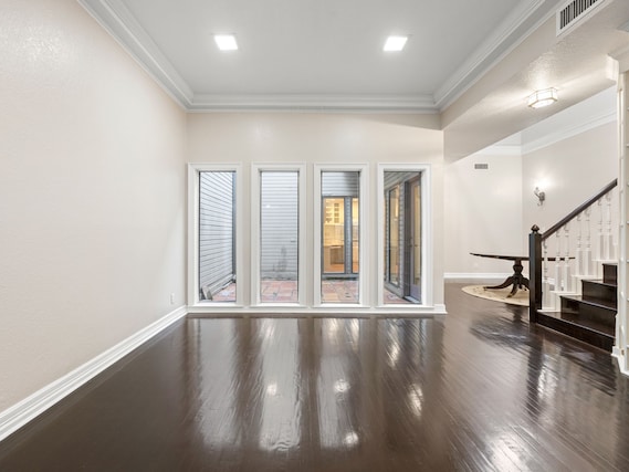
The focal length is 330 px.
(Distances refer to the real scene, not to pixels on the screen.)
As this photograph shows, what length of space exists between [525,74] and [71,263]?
4.50m

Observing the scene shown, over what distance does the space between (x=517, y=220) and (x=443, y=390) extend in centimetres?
720

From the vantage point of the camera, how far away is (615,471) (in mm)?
1741

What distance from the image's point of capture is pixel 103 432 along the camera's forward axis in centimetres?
203

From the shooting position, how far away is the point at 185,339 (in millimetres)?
3808

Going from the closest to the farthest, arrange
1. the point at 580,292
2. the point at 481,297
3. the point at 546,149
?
the point at 580,292 < the point at 481,297 < the point at 546,149

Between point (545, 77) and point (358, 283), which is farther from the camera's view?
point (358, 283)

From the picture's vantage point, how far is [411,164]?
514cm

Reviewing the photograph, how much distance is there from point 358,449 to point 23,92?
303 cm

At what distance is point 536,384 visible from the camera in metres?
2.76

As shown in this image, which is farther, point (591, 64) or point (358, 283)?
point (358, 283)

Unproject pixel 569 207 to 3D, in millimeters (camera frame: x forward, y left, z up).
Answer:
(6747, -5086, 573)

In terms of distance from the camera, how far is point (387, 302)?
5.30 m

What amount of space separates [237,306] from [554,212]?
6873mm

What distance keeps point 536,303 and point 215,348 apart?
428 centimetres

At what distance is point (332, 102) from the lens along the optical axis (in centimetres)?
494

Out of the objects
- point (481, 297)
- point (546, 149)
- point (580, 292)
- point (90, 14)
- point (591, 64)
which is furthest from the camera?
point (546, 149)

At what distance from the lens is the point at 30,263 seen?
2.18m

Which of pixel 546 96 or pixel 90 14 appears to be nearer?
pixel 90 14

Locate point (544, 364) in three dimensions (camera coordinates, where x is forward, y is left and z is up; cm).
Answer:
(319, -217, -121)

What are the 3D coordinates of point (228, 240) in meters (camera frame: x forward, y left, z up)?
(5.65, 1.47, -0.08)

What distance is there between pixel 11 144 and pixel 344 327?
371 cm

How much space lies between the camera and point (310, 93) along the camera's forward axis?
15.9 feet
